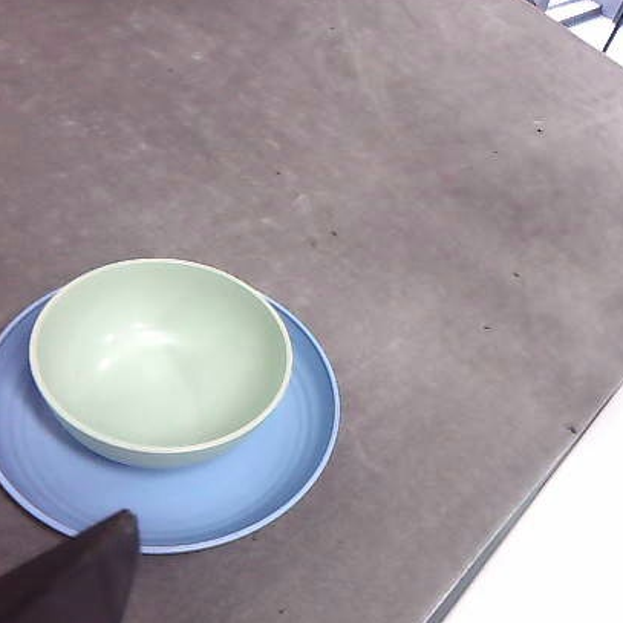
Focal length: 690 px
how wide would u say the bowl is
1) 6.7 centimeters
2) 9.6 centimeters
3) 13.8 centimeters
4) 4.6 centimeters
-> 3) 13.8 centimeters
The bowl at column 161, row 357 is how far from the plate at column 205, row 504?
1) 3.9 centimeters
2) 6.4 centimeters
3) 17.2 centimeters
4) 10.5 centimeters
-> 4) 10.5 centimeters
